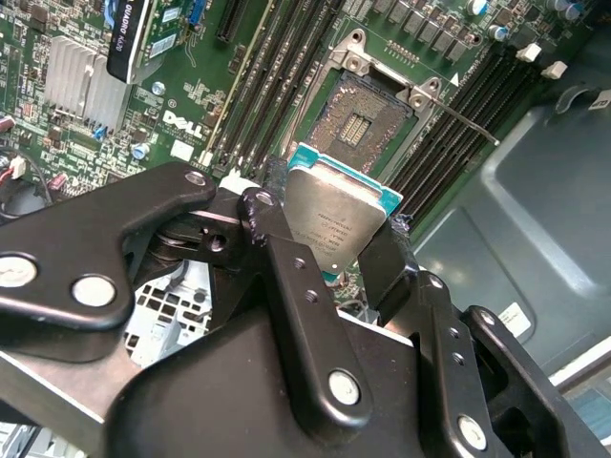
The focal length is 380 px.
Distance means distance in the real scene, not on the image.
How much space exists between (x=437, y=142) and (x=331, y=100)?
77 mm

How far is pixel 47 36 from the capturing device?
0.216m

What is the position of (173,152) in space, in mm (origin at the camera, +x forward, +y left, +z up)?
(256, 89, 51)

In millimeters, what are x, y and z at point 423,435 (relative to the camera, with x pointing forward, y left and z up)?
(71, -23, -39)

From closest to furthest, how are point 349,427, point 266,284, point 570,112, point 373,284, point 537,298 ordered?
point 349,427 < point 266,284 < point 373,284 < point 537,298 < point 570,112

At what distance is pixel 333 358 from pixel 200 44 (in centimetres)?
21.1

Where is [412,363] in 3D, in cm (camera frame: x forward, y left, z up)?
(9.0, -2.6, -3.2)

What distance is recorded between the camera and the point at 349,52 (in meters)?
0.219

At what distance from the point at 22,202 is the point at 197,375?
0.289m

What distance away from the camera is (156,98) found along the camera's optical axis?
236 mm

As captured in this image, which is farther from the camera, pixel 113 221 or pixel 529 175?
pixel 529 175

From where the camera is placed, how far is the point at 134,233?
0.258 feet

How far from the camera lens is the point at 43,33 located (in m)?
0.216

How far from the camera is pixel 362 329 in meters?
0.091

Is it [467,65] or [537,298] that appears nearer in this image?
[537,298]

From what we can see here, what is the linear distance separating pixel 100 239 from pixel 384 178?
0.220 metres

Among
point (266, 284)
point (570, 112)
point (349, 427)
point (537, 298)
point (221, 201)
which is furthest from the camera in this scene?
point (570, 112)

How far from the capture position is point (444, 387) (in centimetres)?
7.6

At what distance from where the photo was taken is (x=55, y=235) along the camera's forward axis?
0.067 metres

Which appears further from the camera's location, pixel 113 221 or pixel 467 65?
pixel 467 65

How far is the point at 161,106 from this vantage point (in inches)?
9.42

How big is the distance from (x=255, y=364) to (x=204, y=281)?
28.2cm

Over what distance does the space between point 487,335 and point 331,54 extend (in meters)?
0.177
